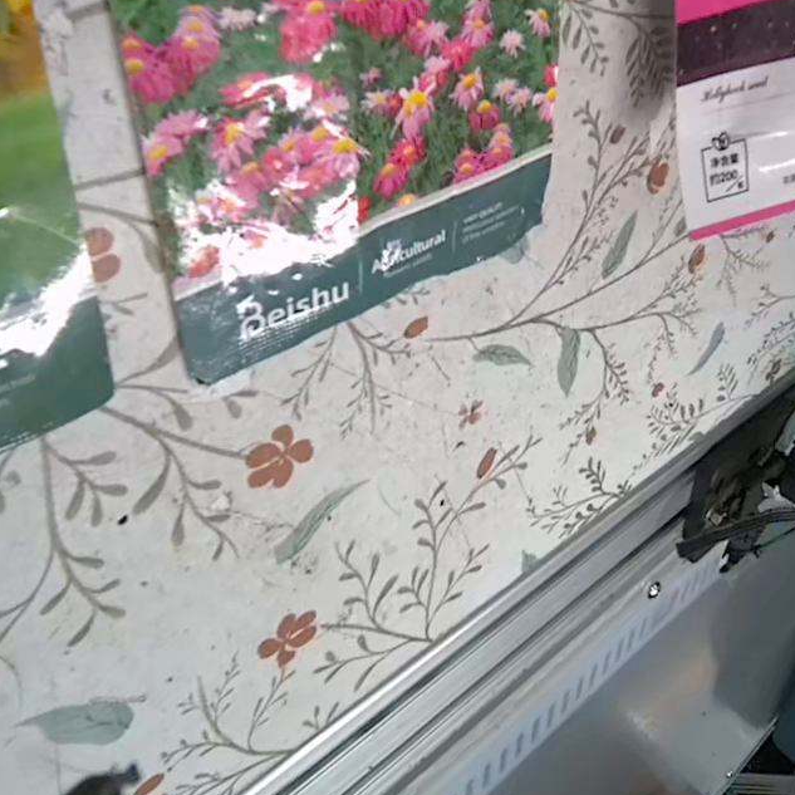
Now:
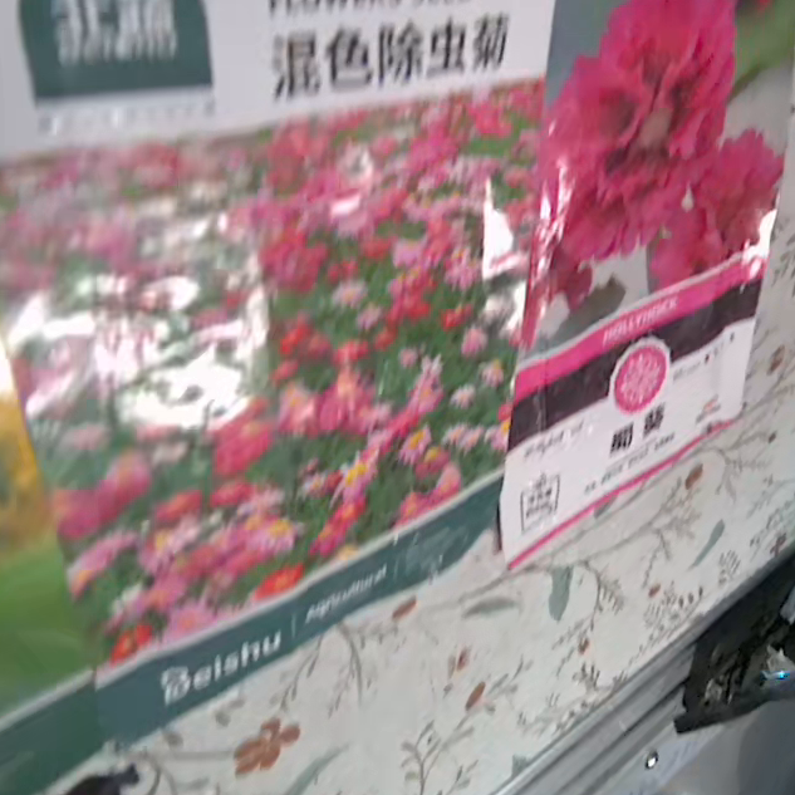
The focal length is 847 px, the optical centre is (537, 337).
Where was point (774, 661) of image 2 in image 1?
[769, 497]
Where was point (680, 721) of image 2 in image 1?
[682, 548]
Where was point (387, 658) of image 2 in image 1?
[399, 385]
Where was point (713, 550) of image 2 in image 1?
[714, 358]
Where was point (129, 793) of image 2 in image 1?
[139, 474]
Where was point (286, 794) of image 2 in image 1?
[300, 526]
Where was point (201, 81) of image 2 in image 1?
out of view
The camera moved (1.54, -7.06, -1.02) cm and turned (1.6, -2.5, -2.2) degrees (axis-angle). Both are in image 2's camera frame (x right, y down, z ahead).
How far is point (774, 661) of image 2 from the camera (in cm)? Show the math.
Same point in image 1: (769, 497)
Lens distortion: small, but non-square pixels can throw off triangulation
Estimated depth ≈ 49.2 cm
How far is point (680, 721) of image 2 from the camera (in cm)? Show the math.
Same point in image 1: (682, 548)
Lens distortion: small, but non-square pixels can throw off triangulation
Estimated depth ≈ 44.1 cm
